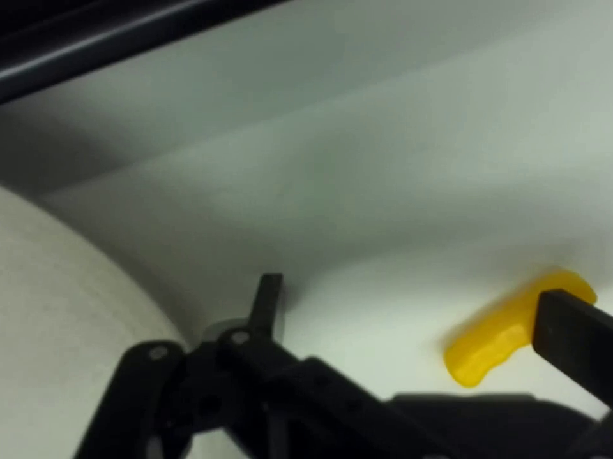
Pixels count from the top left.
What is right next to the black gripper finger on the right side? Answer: A small yellow object
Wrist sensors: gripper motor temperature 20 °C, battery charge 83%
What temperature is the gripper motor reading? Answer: The gripper motor is reading 20 °C.
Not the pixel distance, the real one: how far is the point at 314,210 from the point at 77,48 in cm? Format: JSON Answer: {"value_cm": 8.2}
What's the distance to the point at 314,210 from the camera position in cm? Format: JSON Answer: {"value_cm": 15.7}
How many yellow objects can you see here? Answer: There is one yellow object.
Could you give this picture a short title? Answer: Gripper reaching for a small object
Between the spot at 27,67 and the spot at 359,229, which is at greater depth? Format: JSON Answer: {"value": "spot at 359,229"}
